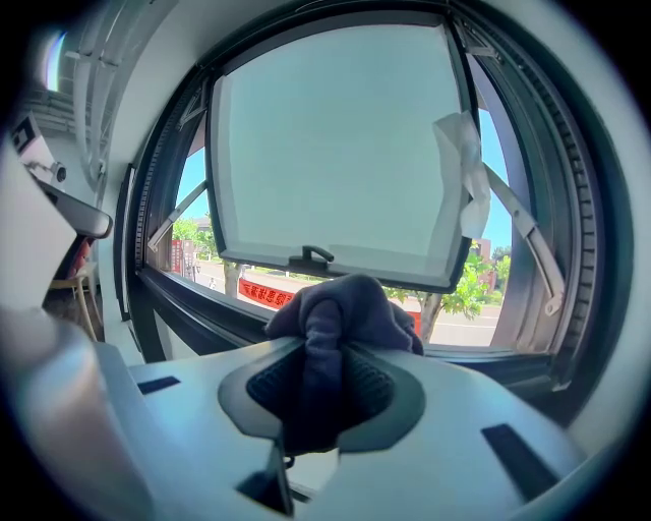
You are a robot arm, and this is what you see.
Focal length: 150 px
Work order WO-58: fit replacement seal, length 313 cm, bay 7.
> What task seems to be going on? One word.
Cleaning
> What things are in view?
A gripper, a dark cloth, an open window with a black handle, a white tissue-like piece on the glass, a red banner and trees outside.
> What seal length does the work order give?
The work order gives a seal length of 313 cm.
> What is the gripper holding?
A dark bluish-grey cloth.
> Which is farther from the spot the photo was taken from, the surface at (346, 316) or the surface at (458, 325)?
the surface at (458, 325)
